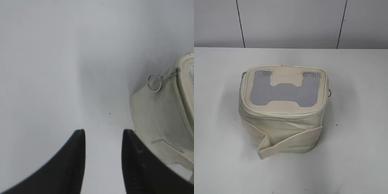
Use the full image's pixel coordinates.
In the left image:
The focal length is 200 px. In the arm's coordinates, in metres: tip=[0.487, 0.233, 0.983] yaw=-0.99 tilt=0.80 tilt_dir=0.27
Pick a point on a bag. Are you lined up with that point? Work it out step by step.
Bag: pixel (160, 117)
Going straight down, the gripper lands at: (60, 162)
Offset right in the picture ~ 0.121 m
Offset up in the picture ~ 0.056 m
Picture right, in the arm's axes = (cos(yaw), sin(yaw)) = (cos(-0.99), sin(-0.99)) = (0.549, -0.836)
Picture up, in the arm's axes = (-sin(yaw), cos(yaw)) = (0.836, 0.549)
Move = offset right * picture right + offset up * picture up = 0.121 * (0.549, -0.836) + 0.056 * (0.836, 0.549) = (0.113, -0.070) m
Target = tip + move = (0.487, 0.233) + (0.113, -0.070) = (0.600, 0.163) m
Length of the move = sqrt(0.113**2 + (-0.070)**2) = 0.133 m
Lined up (within 0.02 m)? 0.133 >= 0.02, so no
